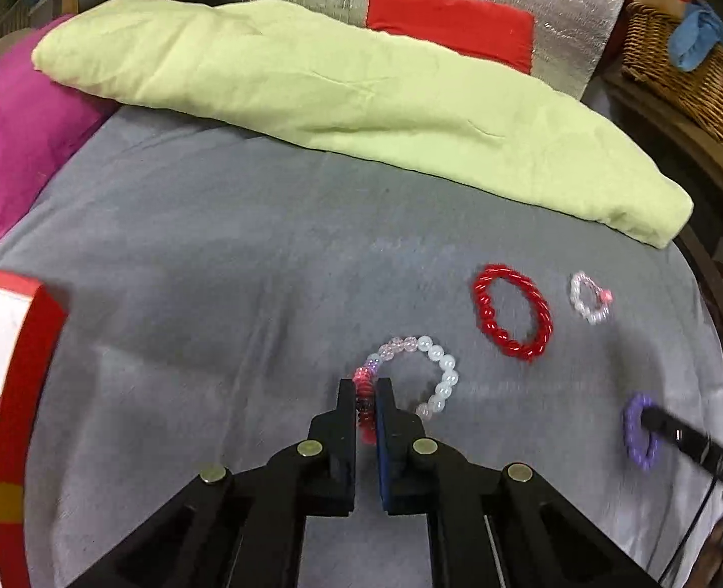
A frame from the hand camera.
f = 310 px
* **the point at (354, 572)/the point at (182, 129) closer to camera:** point at (354, 572)
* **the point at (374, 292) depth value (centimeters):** 17
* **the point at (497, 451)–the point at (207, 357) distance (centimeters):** 15
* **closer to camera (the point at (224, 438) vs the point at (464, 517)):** point at (464, 517)
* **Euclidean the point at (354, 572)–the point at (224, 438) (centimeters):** 8
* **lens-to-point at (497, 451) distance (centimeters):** 12
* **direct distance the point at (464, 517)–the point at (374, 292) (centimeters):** 13
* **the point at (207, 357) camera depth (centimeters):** 13
